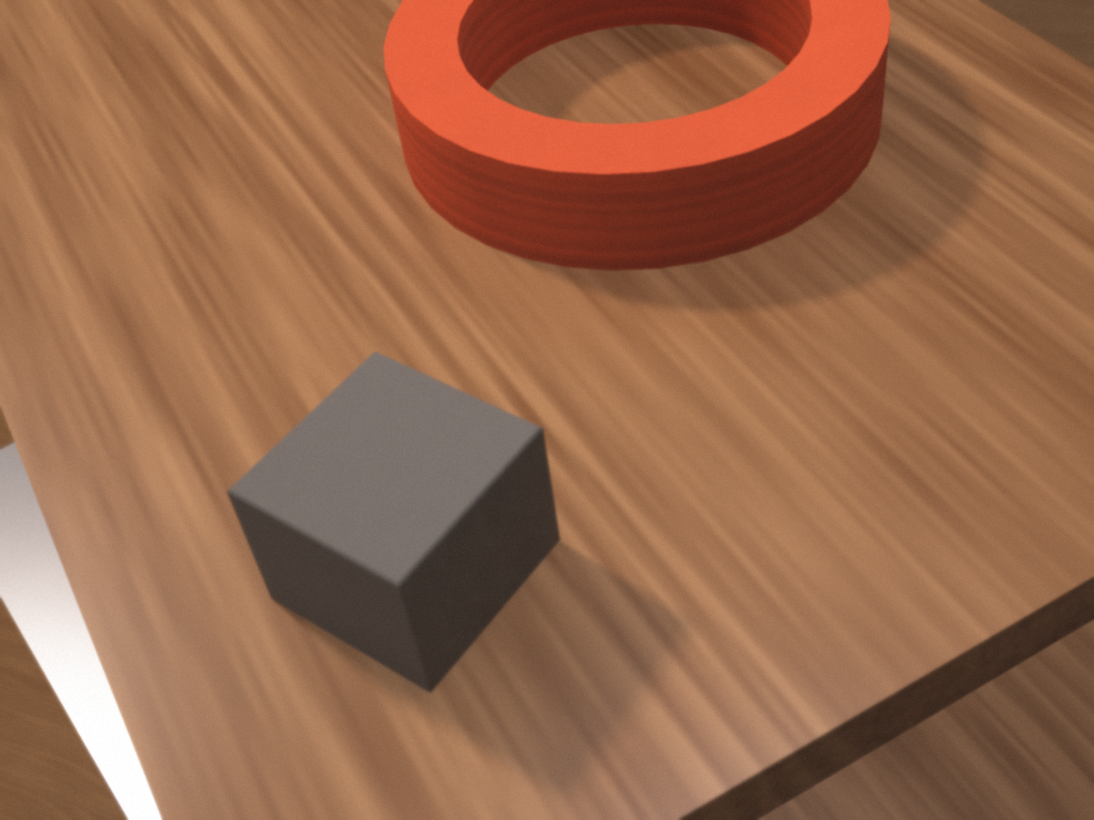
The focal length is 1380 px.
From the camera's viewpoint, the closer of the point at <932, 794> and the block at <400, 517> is the block at <400, 517>.
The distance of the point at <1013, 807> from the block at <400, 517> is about 20.2cm.
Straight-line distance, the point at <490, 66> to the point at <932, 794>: 20.4cm.
